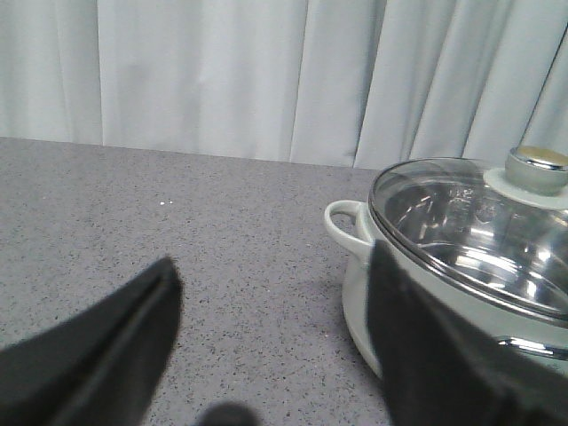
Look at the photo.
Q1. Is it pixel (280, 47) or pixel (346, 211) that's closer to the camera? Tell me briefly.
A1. Closer: pixel (346, 211)

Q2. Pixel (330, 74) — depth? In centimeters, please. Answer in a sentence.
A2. Pixel (330, 74) sits about 69.3 cm away.

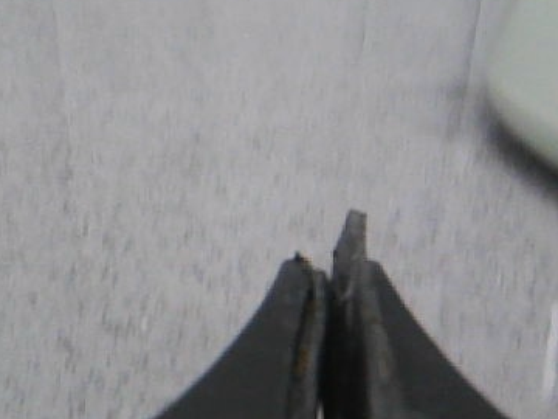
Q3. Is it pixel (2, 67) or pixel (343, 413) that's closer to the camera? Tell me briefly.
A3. Closer: pixel (343, 413)

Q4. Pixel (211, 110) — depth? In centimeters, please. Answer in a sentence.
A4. Pixel (211, 110) sits about 40.5 cm away.

